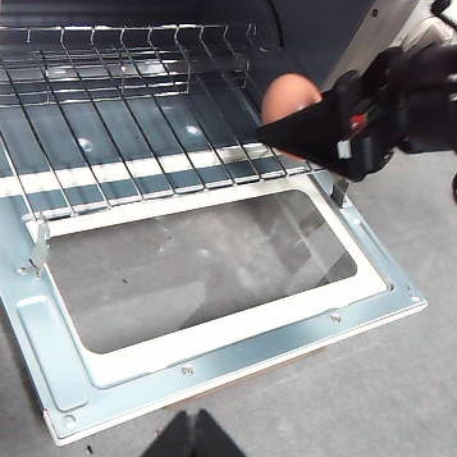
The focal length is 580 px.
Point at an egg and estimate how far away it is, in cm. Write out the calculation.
Position in the image: (291, 92)
Endpoints: (263, 105), (313, 82)
Apparent span = √((313 - 263)² + (105 - 82)²) = 55 px
Real span ≈ 4.0 cm
Depth = focal length × real span / apparent span = 580 × 4.0 / 55 = 42.2 cm
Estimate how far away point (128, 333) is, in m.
0.392
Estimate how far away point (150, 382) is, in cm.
32.8
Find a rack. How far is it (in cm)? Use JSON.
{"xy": [117, 115], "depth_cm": 48.3}
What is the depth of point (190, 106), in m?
0.510
